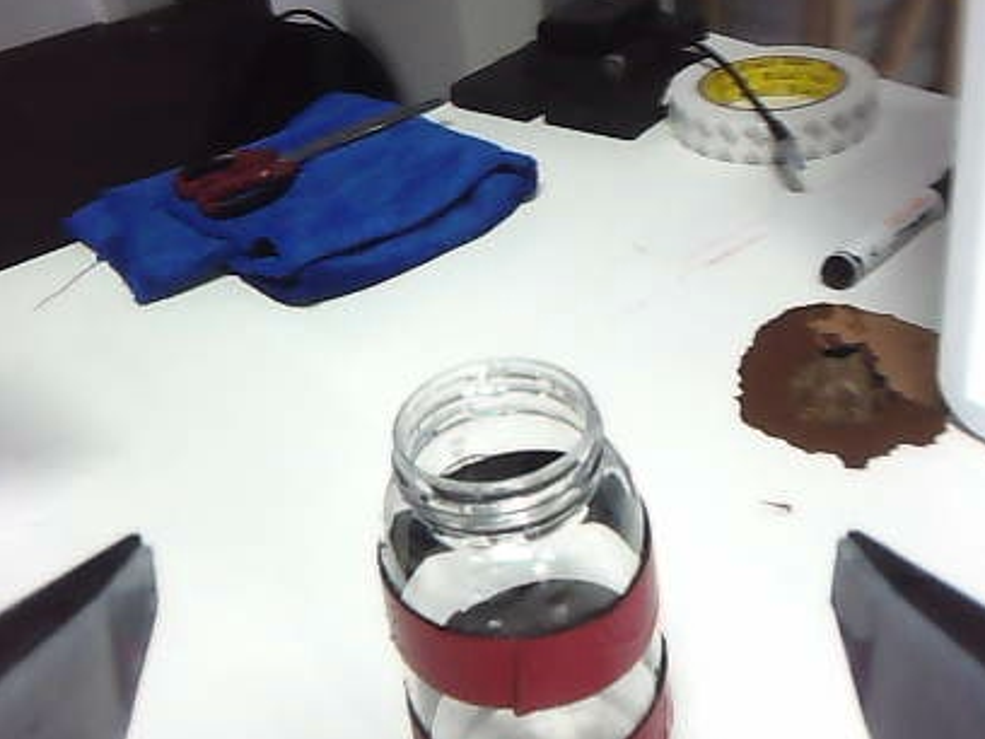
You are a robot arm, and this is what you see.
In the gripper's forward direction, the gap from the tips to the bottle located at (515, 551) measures 10.1 centimetres.
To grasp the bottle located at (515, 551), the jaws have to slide right.
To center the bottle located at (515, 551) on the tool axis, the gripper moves 1.6 centimetres right and 8.5 centimetres down.
